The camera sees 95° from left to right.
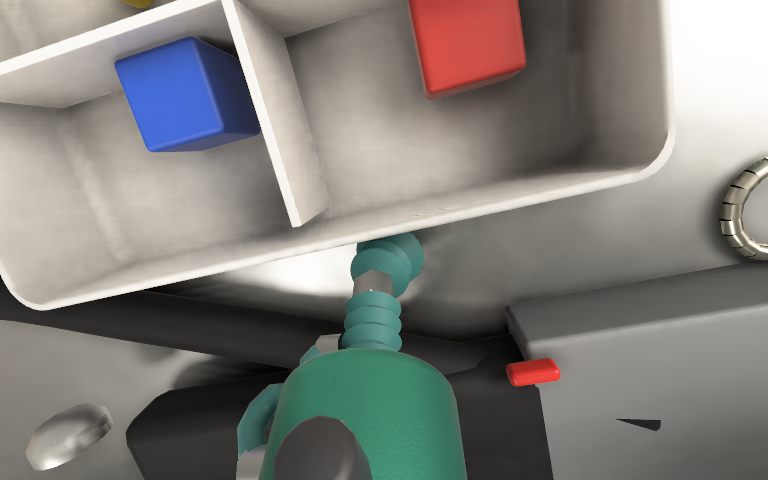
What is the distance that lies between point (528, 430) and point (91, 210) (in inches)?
7.55

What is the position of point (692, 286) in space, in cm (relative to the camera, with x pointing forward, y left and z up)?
(12.7, -11.2, -1.7)

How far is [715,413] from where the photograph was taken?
0.12 metres

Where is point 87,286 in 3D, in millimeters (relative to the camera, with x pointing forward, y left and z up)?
(123, 104, -16)

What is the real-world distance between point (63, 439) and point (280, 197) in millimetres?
121

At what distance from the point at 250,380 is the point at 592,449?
140 millimetres

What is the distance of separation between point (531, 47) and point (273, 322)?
0.453 feet

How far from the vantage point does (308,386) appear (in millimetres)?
67

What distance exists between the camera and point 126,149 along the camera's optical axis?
0.14m

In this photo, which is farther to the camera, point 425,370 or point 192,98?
point 192,98

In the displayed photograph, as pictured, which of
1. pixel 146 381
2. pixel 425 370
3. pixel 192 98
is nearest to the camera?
pixel 425 370

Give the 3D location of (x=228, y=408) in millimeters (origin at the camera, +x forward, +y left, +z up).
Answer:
(143, 63, -69)

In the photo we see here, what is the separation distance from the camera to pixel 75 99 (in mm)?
131

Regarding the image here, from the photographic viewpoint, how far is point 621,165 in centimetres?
9.7

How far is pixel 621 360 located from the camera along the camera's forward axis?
0.12 meters

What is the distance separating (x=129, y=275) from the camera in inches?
4.88

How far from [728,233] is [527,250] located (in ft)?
0.23

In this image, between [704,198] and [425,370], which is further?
[704,198]

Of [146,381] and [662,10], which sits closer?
[662,10]

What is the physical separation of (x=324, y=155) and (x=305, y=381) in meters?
0.09

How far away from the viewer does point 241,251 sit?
0.12 meters

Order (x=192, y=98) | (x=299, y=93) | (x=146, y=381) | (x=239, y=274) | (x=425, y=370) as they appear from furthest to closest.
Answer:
(x=146, y=381) → (x=239, y=274) → (x=299, y=93) → (x=192, y=98) → (x=425, y=370)

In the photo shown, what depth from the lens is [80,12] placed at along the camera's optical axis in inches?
5.11
